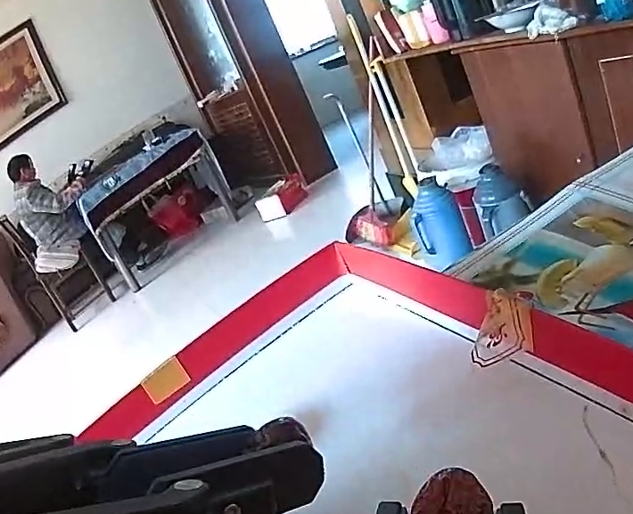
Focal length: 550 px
deeper of the point at (346, 317) and the point at (359, 219) = the point at (359, 219)
distance camera to the point at (344, 289) = 0.32 metres
nearest to cam (the point at (55, 156)|the point at (438, 491)) = the point at (438, 491)
the point at (135, 205) distance from viewpoint = 3.89 metres
camera range to the point at (180, 21) = 4.38 metres
the point at (344, 289) / the point at (55, 156) distance = 4.77 metres
